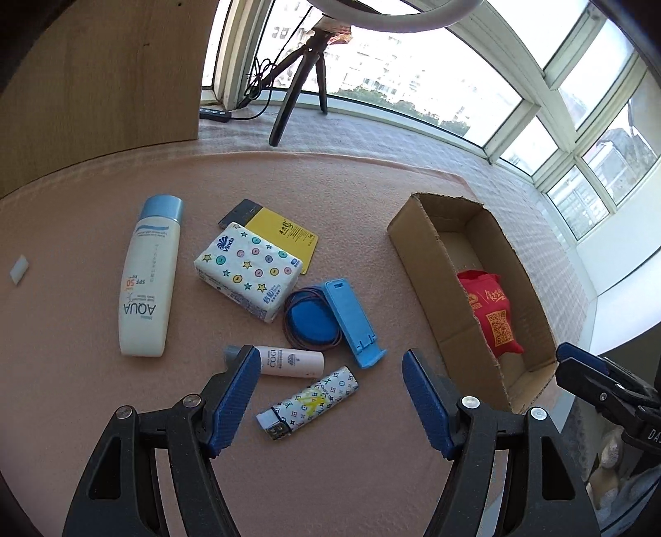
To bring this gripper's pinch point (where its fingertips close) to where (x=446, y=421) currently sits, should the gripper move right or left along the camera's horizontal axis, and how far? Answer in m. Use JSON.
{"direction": "right", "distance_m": 0.037}

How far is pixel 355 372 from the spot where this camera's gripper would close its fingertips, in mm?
86

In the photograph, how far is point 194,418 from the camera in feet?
0.213

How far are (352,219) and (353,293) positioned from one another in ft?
0.345

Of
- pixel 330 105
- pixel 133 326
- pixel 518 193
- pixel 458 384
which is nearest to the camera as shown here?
pixel 133 326

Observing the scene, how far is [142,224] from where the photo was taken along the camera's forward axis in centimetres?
16.7

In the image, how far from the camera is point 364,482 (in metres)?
0.156

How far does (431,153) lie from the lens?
52.1cm

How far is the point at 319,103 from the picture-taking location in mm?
397

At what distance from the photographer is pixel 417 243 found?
0.254 metres

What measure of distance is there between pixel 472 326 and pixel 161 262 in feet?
0.864

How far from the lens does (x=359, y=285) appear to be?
248 mm

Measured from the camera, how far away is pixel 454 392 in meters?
0.081

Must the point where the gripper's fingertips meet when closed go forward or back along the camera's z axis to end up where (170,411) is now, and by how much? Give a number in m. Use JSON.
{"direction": "back", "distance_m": 0.066}

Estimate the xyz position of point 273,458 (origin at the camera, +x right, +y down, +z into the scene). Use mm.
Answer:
(-42, 127, 147)

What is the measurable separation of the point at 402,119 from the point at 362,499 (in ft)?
2.379

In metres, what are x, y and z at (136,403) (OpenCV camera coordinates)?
(-0.142, 0.089, 0.128)

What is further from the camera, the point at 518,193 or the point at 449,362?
the point at 518,193

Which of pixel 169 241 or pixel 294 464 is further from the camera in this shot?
pixel 169 241

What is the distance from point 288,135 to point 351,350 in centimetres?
32.9

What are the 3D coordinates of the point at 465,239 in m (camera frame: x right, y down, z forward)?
(0.209, -0.065, 0.355)

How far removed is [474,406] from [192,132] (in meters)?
0.395

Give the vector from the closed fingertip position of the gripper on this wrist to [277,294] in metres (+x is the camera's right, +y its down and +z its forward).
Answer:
(-0.040, -0.025, 0.053)

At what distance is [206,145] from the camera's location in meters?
0.278

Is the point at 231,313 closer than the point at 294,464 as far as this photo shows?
No

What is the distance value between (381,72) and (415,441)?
0.659 meters

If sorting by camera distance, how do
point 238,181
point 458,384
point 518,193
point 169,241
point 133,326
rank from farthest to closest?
point 518,193
point 238,181
point 458,384
point 169,241
point 133,326
